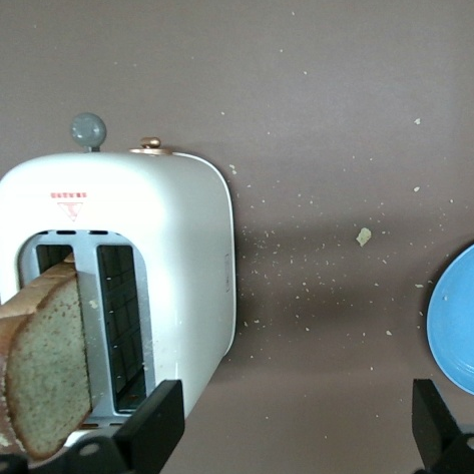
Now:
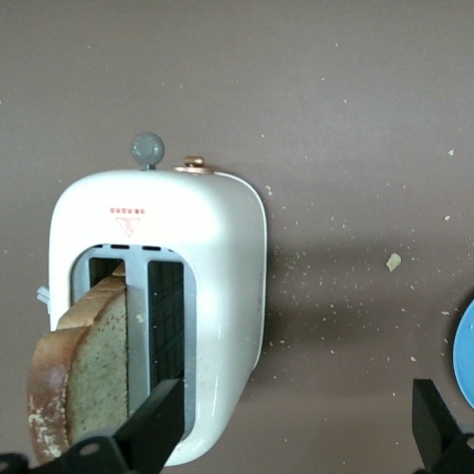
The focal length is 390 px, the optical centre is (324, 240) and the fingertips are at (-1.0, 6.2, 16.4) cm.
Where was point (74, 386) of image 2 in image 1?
[16, 375]
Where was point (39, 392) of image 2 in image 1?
out of view
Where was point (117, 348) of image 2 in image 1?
[71, 334]
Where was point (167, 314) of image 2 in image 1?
[129, 298]
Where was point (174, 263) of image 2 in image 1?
[124, 246]
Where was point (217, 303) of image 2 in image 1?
[171, 285]
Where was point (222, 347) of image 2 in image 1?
[181, 329]
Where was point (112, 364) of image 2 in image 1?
[66, 350]
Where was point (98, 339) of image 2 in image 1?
[44, 326]
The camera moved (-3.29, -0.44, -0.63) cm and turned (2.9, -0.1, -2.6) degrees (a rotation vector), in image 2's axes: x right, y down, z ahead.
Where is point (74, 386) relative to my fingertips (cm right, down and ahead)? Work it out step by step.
Match in image 1: (16, 375)
Lens distortion: small
With the camera's turn undone = (16, 375) rotated by (-2.9, 0.1, 2.6) degrees = (5, 383)
Parallax in x = 5 - 74 = -69 px
Pixels from centre = 5 - 324 = -319 px
Depth = (focal length * move right - pixels from centre * move ahead) / parallax = (390 * (-3.29) - (-319) * (-0.63)) / (-69) = (-1283.1 - 200.97) / (-69) = -1484.07 / (-69) = 21.5 cm
Right of the camera ≈ -14.0 cm
Down from the camera ≈ 8.1 cm
From the fingertips = (right, down, depth) - fingertips = (-14.0, 8.1, 21.5) - (-1.0, 6.2, 16.4) = (-13.0, 1.9, 5.1) cm
Between the fingers? no
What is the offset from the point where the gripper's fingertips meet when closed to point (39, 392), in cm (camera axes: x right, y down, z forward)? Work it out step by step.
Match in image 1: out of view, so can't triangulate
Depth by eye ≈ 20.2 cm
Right of the camera ≈ -14.9 cm
Down from the camera ≈ 8.0 cm
From the fingertips = (right, down, depth) - fingertips = (-14.9, 8.0, 20.2) - (-1.0, 6.2, 16.4) = (-13.9, 1.8, 3.8) cm
Between the fingers? no
